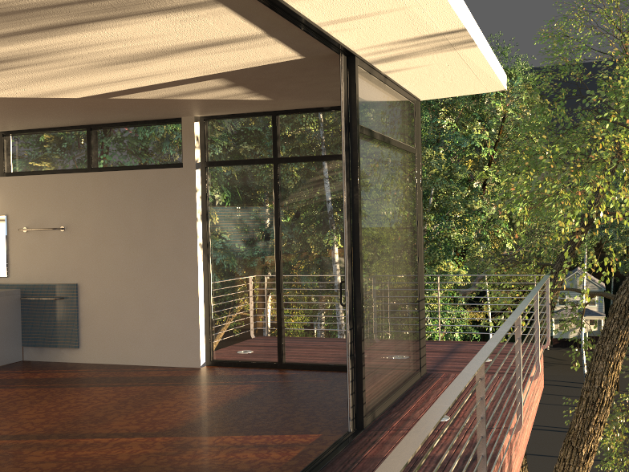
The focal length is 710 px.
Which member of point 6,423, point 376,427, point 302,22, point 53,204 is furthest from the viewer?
point 53,204

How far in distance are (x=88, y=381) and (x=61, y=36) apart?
386 centimetres

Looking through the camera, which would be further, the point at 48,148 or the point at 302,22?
the point at 48,148

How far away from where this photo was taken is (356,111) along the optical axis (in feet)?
15.3

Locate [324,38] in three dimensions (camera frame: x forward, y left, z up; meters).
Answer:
(4.25, -0.06, 1.18)

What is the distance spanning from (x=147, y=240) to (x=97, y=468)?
3.40 meters

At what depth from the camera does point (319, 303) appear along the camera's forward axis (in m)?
6.74

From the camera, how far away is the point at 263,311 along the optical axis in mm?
6964

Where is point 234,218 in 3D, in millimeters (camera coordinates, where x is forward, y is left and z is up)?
(7060, 777, 170)

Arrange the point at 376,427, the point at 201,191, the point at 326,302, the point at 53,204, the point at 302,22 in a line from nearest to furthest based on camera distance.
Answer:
the point at 302,22, the point at 376,427, the point at 326,302, the point at 201,191, the point at 53,204

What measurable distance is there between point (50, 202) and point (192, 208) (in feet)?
5.56

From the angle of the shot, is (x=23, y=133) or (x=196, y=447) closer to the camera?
(x=196, y=447)

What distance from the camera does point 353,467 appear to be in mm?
3960

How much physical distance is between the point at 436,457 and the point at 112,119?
4.59m

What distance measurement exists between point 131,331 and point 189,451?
3.18 metres

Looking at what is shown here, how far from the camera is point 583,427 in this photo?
8118mm

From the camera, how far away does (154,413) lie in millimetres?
5385

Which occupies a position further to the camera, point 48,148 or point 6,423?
point 48,148

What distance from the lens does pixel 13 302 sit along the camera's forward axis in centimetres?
778

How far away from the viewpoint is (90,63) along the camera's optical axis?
4.14 metres

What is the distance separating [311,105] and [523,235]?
3.05 metres

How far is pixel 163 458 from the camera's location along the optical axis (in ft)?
14.1

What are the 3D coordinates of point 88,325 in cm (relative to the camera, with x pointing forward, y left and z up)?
(759, 233, -93)
